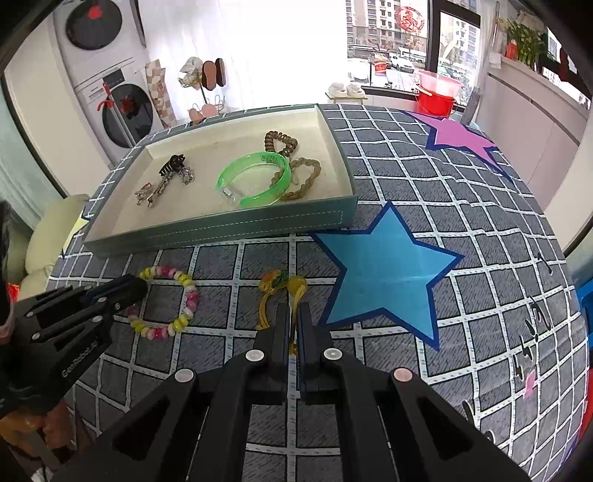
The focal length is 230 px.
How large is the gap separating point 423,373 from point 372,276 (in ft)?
0.265

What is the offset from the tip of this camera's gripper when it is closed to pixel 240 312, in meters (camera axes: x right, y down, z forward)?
(-0.036, 0.006, 0.026)

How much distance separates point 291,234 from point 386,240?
0.079 m

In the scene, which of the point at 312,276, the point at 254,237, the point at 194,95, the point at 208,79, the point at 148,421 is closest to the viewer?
the point at 148,421

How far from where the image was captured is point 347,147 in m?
0.259

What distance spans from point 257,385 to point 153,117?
195.7 cm

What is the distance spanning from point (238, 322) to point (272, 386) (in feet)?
0.302

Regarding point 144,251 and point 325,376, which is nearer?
point 325,376

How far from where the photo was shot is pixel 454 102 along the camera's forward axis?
1.207 m

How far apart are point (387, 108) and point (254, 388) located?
1.470ft

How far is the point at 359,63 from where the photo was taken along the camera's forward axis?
49.61 inches

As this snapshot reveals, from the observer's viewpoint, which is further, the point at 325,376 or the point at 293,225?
the point at 293,225

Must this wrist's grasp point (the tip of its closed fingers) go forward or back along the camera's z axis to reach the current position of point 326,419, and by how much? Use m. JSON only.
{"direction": "back", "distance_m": 0.020}

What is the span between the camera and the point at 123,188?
0.830ft

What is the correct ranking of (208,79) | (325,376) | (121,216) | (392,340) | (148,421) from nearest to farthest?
(148,421) < (325,376) < (392,340) < (121,216) < (208,79)

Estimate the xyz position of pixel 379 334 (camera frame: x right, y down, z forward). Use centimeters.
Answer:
(5.9, 5.4, 13.5)

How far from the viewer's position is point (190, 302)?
16.3 centimetres

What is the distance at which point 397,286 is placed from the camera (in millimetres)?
152

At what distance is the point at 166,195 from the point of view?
24.1 cm

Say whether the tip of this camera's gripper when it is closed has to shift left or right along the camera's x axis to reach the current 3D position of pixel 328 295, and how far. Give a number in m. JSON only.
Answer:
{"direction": "right", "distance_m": 0.025}

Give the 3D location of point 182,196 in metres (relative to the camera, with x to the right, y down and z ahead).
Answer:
(-0.122, -0.064, 0.234)

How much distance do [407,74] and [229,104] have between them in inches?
60.31

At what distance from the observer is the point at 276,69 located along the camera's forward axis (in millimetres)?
1292

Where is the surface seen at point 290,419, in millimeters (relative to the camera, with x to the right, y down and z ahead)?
(0, 100, 111)

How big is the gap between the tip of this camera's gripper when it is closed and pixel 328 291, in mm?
39

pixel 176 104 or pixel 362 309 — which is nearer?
pixel 362 309

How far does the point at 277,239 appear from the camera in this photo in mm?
188
